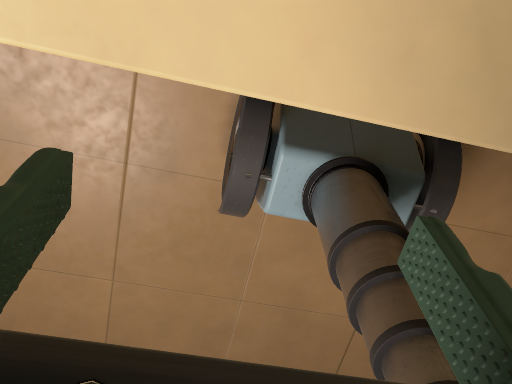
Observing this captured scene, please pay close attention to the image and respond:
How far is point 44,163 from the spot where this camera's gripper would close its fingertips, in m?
0.062

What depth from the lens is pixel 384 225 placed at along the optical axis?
0.798m

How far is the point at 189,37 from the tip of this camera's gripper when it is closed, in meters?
0.349

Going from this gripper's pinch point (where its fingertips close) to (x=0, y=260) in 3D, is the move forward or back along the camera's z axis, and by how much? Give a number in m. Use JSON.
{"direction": "back", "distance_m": 0.054}

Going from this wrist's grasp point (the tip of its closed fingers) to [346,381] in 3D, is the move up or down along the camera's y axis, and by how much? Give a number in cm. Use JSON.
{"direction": "down", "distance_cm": 2.1}

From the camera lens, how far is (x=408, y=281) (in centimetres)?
15.1

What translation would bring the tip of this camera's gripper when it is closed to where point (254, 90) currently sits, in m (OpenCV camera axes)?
(0.001, -0.111, 0.331)

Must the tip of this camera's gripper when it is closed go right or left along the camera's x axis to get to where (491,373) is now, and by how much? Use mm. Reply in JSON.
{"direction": "right", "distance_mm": 56}

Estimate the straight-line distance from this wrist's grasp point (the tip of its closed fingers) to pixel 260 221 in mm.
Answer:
1367

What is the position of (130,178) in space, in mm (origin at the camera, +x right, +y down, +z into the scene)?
(-385, -41, 1430)

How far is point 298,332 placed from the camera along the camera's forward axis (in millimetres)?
1744

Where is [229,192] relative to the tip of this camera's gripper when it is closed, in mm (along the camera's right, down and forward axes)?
(-58, -5, 919)

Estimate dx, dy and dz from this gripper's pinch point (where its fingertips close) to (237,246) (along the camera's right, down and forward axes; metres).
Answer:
(-0.059, 0.176, 1.406)

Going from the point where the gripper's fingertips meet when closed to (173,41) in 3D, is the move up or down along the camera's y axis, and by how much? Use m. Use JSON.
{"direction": "up", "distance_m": 0.154}

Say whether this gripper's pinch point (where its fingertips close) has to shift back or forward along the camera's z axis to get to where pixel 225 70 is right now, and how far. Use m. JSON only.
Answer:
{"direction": "forward", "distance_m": 0.321}

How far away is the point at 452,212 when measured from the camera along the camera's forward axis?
152.7 centimetres

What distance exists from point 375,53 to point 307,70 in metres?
0.070

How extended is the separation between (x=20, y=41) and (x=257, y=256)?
3.958ft

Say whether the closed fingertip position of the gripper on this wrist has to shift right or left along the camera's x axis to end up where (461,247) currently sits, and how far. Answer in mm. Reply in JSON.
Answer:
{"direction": "right", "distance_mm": 64}

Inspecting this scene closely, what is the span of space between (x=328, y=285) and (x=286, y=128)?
2.563ft
